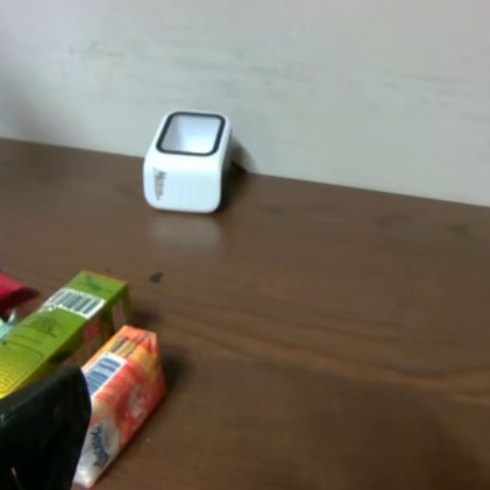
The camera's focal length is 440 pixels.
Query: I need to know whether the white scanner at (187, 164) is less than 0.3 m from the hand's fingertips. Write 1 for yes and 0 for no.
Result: 0
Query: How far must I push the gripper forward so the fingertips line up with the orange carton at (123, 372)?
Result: For the fingertips to be even with the orange carton at (123, 372), the arm must advance 116 mm.
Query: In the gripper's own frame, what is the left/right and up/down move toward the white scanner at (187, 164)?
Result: The alignment correction needed for the white scanner at (187, 164) in the gripper's frame is 132 mm left and 51 mm down.
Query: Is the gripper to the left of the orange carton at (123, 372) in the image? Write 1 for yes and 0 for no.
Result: 0
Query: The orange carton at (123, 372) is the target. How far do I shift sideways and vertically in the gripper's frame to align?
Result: The alignment correction needed for the orange carton at (123, 372) in the gripper's frame is 100 mm left and 92 mm down.
